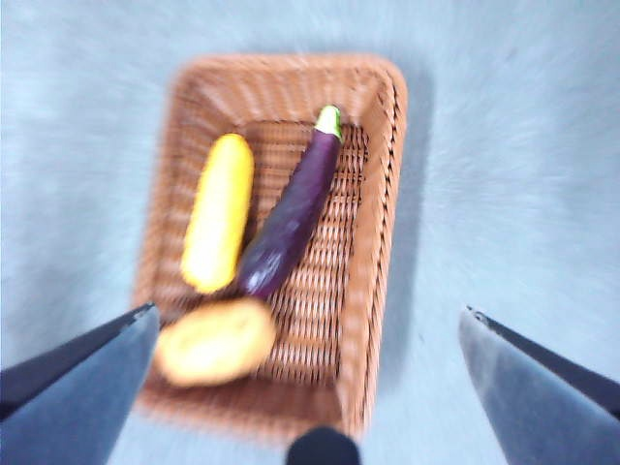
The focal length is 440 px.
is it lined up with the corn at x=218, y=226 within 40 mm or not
no
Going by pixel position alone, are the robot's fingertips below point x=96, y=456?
no
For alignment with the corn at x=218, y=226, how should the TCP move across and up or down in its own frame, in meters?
0.078 to the left, 0.048 down
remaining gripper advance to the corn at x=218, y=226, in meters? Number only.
0.207
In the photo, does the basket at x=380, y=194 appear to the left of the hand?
no
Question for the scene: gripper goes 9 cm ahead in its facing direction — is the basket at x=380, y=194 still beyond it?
yes
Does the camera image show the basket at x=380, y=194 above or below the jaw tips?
above
